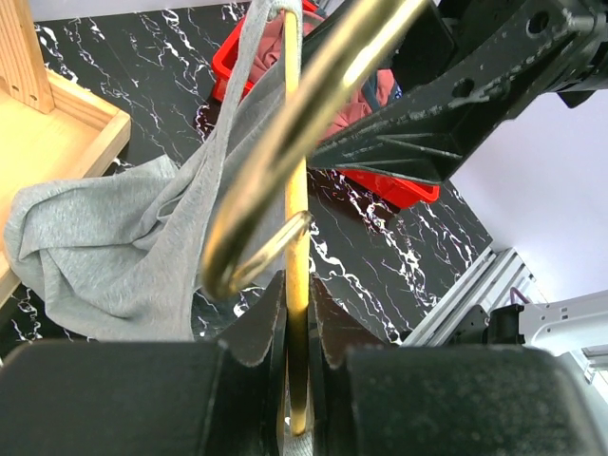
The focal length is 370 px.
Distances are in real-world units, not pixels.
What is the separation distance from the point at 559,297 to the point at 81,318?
907 mm

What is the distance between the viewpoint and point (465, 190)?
835 millimetres

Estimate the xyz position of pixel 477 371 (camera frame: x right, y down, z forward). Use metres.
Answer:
(0.015, 0.013, 0.033)

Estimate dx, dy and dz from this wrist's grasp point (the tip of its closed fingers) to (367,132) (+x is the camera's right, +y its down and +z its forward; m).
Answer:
(0.032, -0.067, 0.030)

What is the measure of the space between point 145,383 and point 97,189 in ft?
1.492

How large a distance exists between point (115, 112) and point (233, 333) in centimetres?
48.3

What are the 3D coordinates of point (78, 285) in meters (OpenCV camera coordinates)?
(-0.240, 0.057, 0.388)

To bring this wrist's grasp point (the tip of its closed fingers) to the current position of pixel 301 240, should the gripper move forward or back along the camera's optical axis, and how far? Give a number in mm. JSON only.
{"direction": "back", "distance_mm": 37}

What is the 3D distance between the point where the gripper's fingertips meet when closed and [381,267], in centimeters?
51.0

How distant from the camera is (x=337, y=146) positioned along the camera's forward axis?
0.602ft

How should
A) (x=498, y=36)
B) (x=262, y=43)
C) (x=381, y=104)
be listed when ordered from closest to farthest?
(x=498, y=36)
(x=262, y=43)
(x=381, y=104)

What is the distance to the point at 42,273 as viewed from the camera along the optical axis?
1.299 feet

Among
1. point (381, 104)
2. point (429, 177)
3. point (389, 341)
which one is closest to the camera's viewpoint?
point (389, 341)

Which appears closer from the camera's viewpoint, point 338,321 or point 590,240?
point 338,321

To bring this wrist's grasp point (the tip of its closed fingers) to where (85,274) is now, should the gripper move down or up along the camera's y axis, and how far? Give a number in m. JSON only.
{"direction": "down", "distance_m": 0.027}

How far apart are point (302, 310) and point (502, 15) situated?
0.158 m

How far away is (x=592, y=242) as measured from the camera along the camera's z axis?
0.716 metres

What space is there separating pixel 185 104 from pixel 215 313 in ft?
1.101

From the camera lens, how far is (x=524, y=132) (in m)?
0.707

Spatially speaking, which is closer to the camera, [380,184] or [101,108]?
[101,108]

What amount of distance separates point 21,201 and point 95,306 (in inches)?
5.04

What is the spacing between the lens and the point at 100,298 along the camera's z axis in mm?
381

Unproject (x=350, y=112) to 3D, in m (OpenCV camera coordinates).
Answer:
(0.071, -0.189, 0.589)

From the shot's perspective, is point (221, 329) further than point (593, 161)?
No

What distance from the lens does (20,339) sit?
383mm

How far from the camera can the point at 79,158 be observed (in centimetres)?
47.6

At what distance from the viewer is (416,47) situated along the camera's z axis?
0.711 ft
